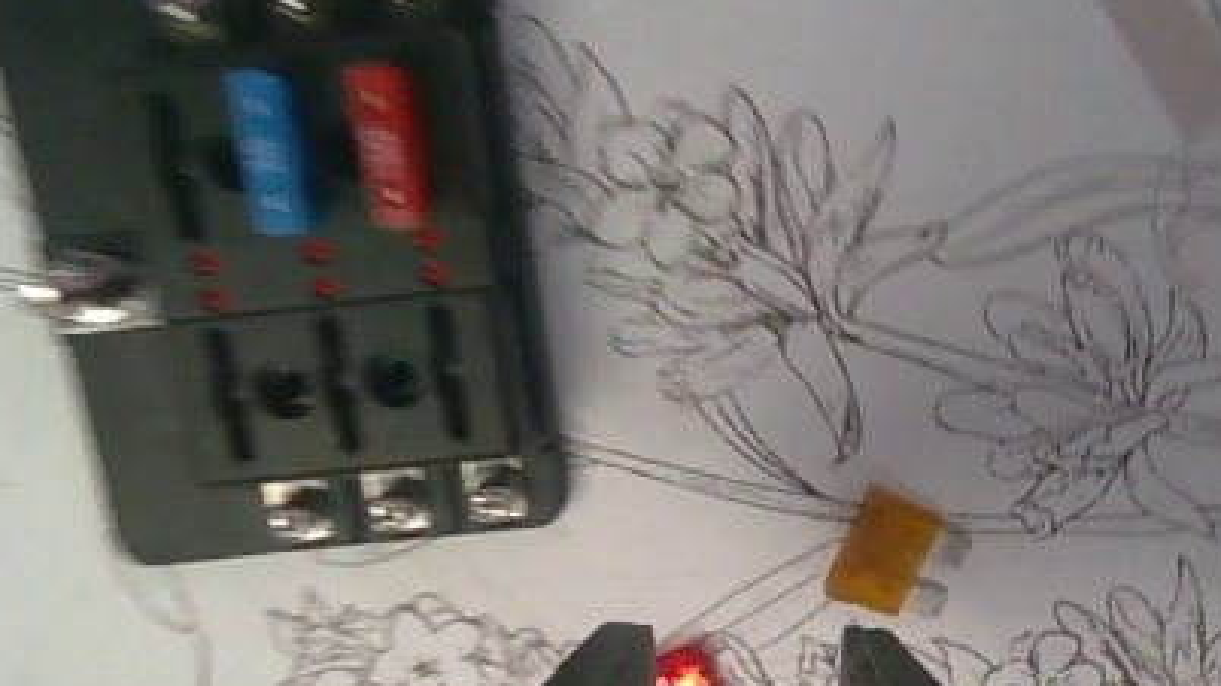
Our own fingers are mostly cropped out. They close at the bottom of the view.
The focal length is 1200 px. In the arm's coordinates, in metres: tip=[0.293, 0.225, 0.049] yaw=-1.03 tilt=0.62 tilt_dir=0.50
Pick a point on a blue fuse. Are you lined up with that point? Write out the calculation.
Blue fuse: at (271, 153)
Where the gripper would land if lowered vertically: (722, 556)
Error right in the image ≈ -0.053 m
Error up in the image ≈ 0.061 m
Image right, in the arm's axes = (cos(yaw), sin(yaw)) = (cos(-1.03), sin(-1.03)) = (0.515, -0.857)
Image up, in the arm's axes = (-sin(yaw), cos(yaw)) = (0.857, 0.515)
Move = error right · image right + error up · image up = -0.053 · (0.515, -0.857) + 0.061 · (0.857, 0.515) = (0.025, 0.077) m
New position = tip + move = (0.293, 0.225) + (0.025, 0.077) = (0.318, 0.302) m
Distance to move = √(0.025² + 0.077²) = 0.081 m
Lined up (within 0.02 m)? 0.081 ≥ 0.02, so no
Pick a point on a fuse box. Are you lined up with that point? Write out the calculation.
Fuse box: at (290, 289)
Where the gripper would land if lowered vertically: (722, 556)
Error right in the image ≈ -0.056 m
Error up in the image ≈ 0.044 m
Image right, in the arm's axes = (cos(yaw), sin(yaw)) = (cos(-1.03), sin(-1.03)) = (0.515, -0.857)
Image up, in the arm's axes = (-sin(yaw), cos(yaw)) = (0.857, 0.515)
Move = error right · image right + error up · image up = -0.056 · (0.515, -0.857) + 0.044 · (0.857, 0.515) = (0.009, 0.071) m
New position = tip + move = (0.293, 0.225) + (0.009, 0.071) = (0.302, 0.296) m
Distance to move = √(0.009² + 0.071²) = 0.072 m
Lined up (within 0.02 m)? 0.072 ≥ 0.02, so no
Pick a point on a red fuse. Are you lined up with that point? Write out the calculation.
Red fuse: at (384, 122)
Where the gripper would land if lowered vertically: (722, 556)
Error right in the image ≈ -0.039 m
Error up in the image ≈ 0.064 m
Image right, in the arm's axes = (cos(yaw), sin(yaw)) = (cos(-1.03), sin(-1.03)) = (0.515, -0.857)
Image up, in the arm's axes = (-sin(yaw), cos(yaw)) = (0.857, 0.515)
Move = error right · image right + error up · image up = -0.039 · (0.515, -0.857) + 0.064 · (0.857, 0.515) = (0.035, 0.066) m
New position = tip + move = (0.293, 0.225) + (0.035, 0.066) = (0.328, 0.291) m
Distance to move = √(0.035² + 0.066²) = 0.075 m
Lined up (within 0.02 m)? 0.075 ≥ 0.02, so no
